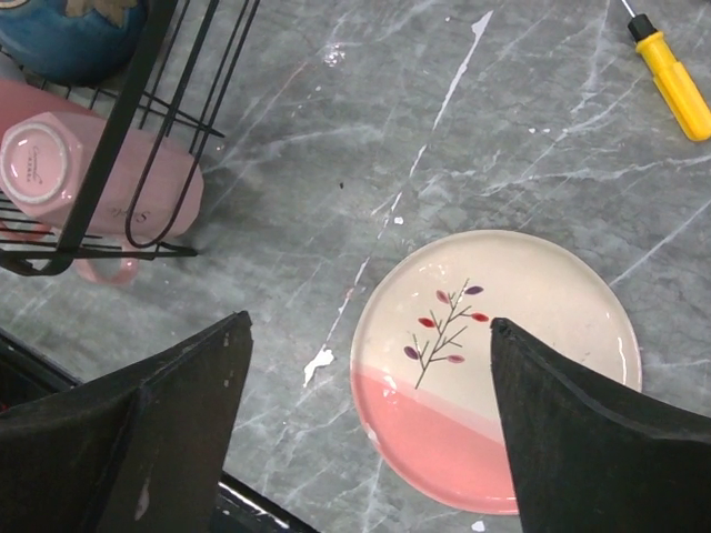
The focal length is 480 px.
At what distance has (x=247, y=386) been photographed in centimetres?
41.0

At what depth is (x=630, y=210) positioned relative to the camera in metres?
0.34

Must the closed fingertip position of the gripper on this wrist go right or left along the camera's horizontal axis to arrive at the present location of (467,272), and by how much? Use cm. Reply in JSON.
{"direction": "right", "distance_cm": 8.1}

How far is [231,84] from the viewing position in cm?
41.4

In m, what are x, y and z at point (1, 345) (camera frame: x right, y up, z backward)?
(-0.328, -0.074, -0.465)

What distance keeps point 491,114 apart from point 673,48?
0.449ft

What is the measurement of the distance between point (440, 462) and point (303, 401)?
0.12 m

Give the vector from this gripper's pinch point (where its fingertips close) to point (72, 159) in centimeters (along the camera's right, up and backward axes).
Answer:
(-16.7, 8.0, -13.8)

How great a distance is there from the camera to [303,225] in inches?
15.67

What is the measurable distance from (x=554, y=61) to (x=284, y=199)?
0.24 m

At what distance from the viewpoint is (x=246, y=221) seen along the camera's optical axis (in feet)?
1.35

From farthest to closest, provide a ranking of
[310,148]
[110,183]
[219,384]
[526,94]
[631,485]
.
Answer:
[310,148] → [526,94] → [110,183] → [219,384] → [631,485]

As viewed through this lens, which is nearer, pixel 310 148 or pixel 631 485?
pixel 631 485

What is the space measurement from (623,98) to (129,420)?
379mm

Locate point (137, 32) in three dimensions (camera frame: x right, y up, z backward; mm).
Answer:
(-177, 190, -399)

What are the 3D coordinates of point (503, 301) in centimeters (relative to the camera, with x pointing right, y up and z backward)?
(11.1, -2.6, -35.3)

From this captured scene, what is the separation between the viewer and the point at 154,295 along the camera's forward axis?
430 mm

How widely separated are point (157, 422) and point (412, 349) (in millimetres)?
291

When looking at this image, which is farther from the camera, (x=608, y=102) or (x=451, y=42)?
(x=451, y=42)

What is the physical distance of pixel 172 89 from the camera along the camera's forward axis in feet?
1.40

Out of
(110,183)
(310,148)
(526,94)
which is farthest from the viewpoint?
(310,148)

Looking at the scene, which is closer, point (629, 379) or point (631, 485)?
point (631, 485)

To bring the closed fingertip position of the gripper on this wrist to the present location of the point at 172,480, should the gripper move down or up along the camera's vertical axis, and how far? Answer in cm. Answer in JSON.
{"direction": "down", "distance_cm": 2.5}

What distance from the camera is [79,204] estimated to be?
0.27 metres

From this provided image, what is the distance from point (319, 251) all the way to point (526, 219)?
0.538 ft

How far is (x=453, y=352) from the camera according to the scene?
36.2 centimetres

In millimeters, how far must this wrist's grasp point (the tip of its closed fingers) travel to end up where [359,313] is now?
239
